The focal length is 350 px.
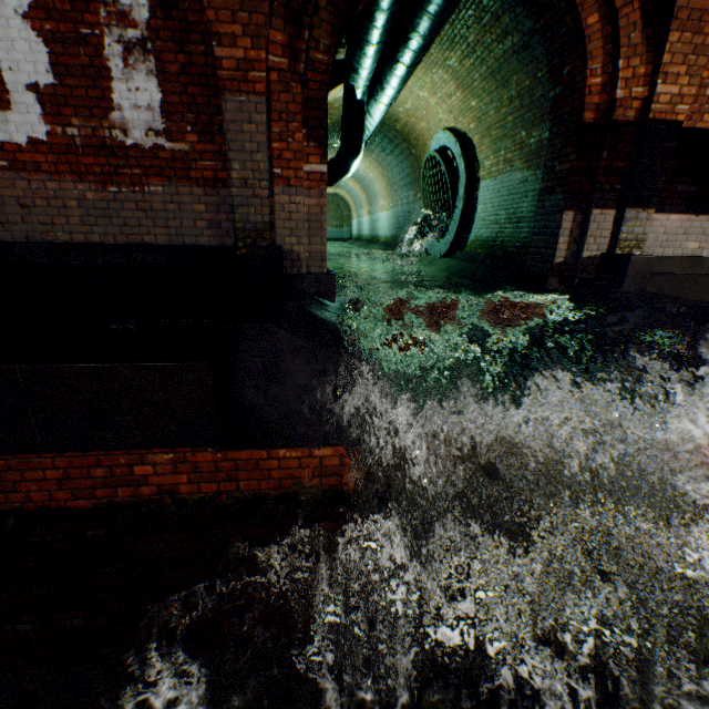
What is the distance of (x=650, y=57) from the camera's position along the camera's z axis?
13.6ft

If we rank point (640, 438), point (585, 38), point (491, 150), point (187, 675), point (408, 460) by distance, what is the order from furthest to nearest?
1. point (491, 150)
2. point (585, 38)
3. point (187, 675)
4. point (640, 438)
5. point (408, 460)

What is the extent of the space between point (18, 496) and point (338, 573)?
271 cm

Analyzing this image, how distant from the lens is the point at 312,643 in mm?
3646

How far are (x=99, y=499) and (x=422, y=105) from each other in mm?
11320

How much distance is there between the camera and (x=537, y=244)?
5.36 m

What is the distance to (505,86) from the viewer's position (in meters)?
6.77

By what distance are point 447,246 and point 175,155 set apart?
7.60m

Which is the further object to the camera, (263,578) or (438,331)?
(438,331)

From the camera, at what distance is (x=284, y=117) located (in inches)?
156

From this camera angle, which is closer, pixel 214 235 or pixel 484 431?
pixel 484 431

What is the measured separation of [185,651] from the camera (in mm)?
3482

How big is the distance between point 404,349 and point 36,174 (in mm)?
4529

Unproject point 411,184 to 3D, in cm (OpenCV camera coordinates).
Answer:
(229, -682, 1421)

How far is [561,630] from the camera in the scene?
405 cm

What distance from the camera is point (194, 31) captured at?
3.71m

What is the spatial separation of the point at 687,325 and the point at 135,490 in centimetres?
522

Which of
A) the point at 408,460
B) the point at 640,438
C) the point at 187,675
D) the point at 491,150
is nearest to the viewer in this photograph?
the point at 408,460

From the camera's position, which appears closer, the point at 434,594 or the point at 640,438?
the point at 640,438

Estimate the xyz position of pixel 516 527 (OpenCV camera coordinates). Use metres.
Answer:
(1.70, 1.82, 3.72)

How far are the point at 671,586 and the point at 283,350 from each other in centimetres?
511

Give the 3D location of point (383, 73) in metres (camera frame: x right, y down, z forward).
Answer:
(0.58, -5.51, 6.96)

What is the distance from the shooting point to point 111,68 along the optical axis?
12.2 feet
